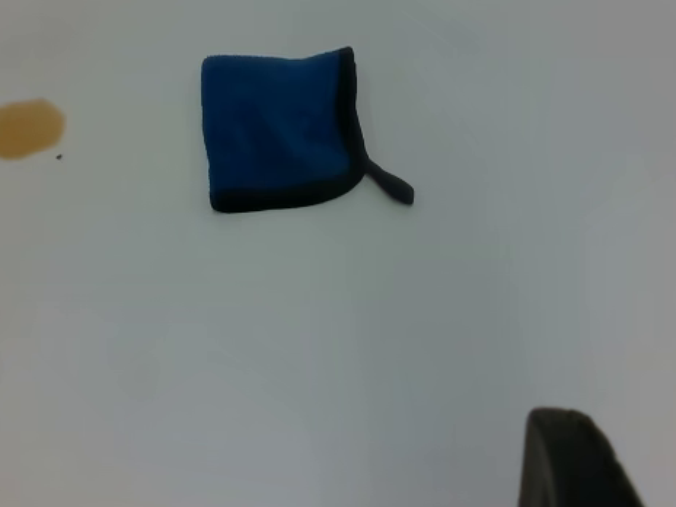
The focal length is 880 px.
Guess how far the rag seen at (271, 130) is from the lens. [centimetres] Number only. 58.0
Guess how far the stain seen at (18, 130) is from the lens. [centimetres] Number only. 59.6
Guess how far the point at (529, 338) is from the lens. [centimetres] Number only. 51.3
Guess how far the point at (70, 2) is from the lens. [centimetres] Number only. 65.6
